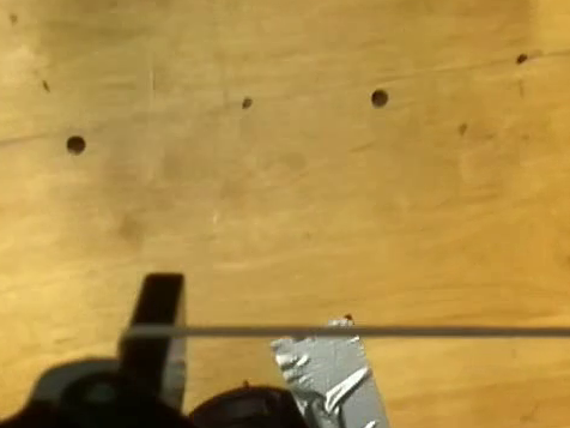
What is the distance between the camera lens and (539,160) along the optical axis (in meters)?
0.48

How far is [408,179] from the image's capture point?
0.47 m

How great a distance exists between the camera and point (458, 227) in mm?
488

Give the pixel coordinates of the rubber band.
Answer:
[502, 333]

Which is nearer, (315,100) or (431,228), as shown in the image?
(315,100)

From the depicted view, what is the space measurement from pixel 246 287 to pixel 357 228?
69 mm

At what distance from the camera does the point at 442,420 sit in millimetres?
527

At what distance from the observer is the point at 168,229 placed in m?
0.47

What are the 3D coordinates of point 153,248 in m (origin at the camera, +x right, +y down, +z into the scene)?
(-0.070, 0.018, 0.467)

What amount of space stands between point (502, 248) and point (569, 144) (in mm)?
68

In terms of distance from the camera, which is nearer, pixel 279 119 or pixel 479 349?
pixel 279 119

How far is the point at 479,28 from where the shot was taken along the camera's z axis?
45.3cm

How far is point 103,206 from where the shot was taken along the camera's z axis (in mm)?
456

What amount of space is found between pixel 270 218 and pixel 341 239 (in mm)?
42

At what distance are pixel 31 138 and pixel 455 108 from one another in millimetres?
220

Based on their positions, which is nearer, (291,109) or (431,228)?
(291,109)

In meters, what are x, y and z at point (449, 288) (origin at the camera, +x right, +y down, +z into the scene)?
(0.092, 0.041, 0.499)

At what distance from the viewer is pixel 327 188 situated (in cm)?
47.0
